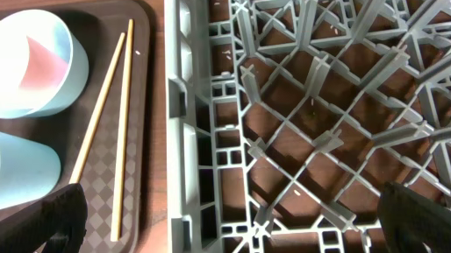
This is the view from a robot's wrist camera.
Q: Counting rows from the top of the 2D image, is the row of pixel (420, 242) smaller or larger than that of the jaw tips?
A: Larger.
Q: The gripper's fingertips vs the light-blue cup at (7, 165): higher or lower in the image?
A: Lower.
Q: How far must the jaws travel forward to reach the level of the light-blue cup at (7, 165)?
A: 0.119 m.
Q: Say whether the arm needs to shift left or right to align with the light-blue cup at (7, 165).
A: Left.
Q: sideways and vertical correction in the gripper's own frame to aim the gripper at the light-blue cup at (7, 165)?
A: Left by 0.190 m / down by 0.075 m.
